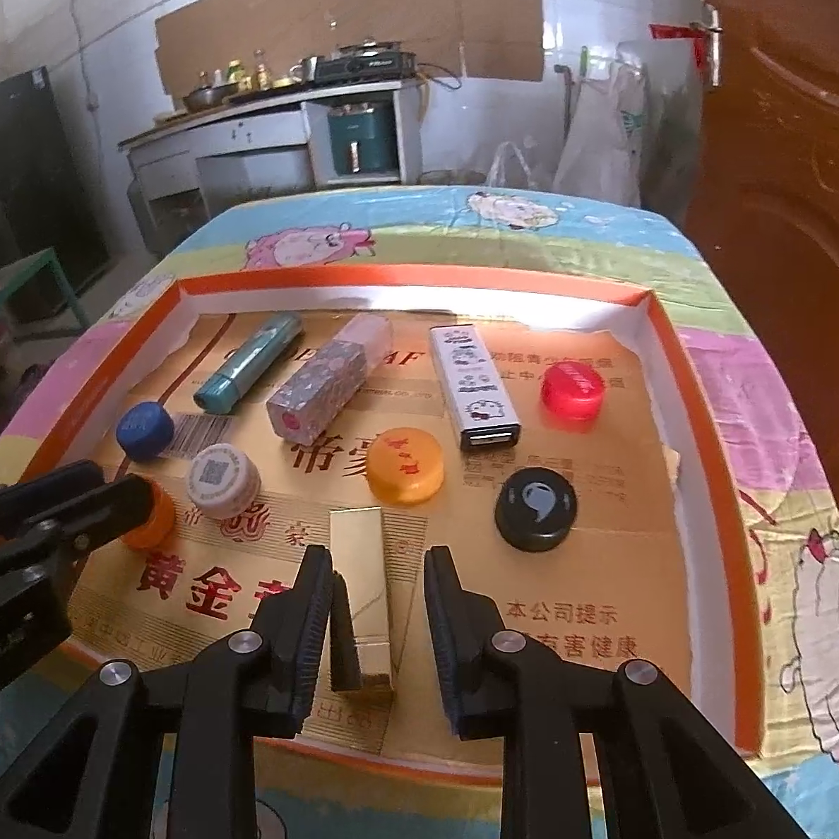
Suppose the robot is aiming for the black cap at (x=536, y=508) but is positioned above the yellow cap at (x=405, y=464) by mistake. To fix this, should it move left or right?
right

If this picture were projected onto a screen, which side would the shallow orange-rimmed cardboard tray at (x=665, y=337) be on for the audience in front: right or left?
right

